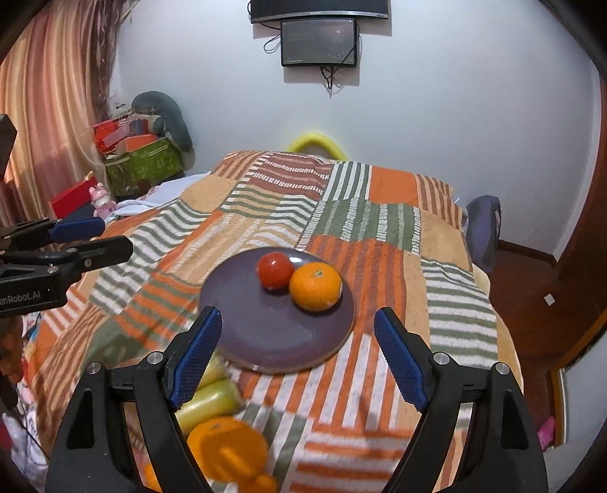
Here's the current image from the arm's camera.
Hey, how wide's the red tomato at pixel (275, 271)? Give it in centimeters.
around 4.7 cm

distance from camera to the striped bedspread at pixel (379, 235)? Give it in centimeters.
around 38.7 cm

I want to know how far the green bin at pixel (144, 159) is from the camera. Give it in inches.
around 46.7 in

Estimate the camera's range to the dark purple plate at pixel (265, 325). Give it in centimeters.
around 26.8 cm

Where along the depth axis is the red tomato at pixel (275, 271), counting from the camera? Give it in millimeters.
around 292 mm

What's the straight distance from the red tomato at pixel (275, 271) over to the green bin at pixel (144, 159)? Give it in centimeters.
around 143.8 cm

